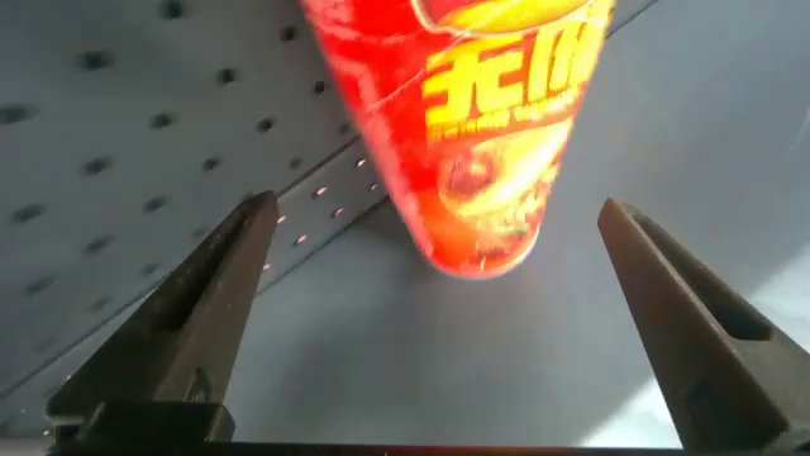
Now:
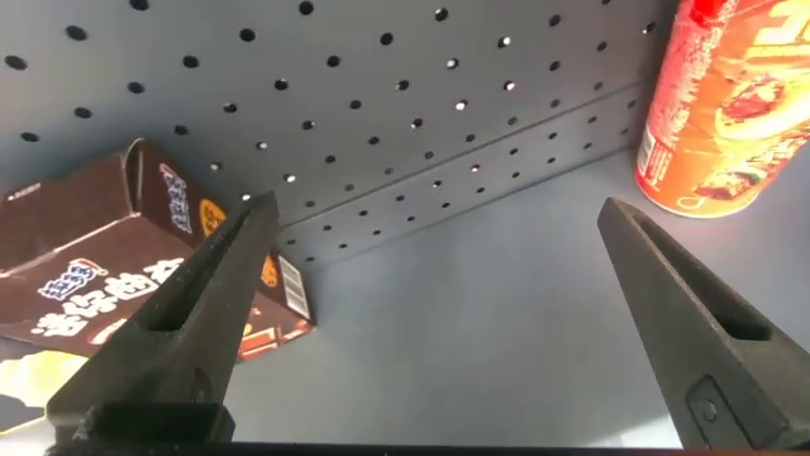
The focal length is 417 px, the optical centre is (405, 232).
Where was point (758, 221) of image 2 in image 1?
[546, 263]
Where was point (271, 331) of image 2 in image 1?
out of view
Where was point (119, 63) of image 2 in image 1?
out of view
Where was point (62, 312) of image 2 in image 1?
out of view
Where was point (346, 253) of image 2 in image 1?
hidden
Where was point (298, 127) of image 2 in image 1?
out of view
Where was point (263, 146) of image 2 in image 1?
out of view
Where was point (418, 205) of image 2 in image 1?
hidden
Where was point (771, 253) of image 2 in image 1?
[564, 301]
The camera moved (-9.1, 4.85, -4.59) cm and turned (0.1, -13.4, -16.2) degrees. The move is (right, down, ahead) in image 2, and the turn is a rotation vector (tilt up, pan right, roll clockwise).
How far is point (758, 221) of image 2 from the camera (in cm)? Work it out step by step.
In image 1: (546, 263)
Lens distortion: small
Corrected for the turn = (546, 263) rotated by (-0.1, 13.4, 16.2) degrees = (648, 325)
Disparity in x = 648 − 758 = -110 px
Pixels from centre = 648 − 405 = 243 px
Depth = (focal length × move right − pixels from centre × move ahead) ÷ disparity = (417 × (-9.1) − 243 × (-4.59)) ÷ (-110) = (-3794.7 − (-1115.37)) ÷ (-110) = -2679.33 ÷ (-110) = 24.4 cm
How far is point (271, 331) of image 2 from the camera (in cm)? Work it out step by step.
In image 1: out of view, so can't triangulate
Depth by eye ≈ 25.3 cm
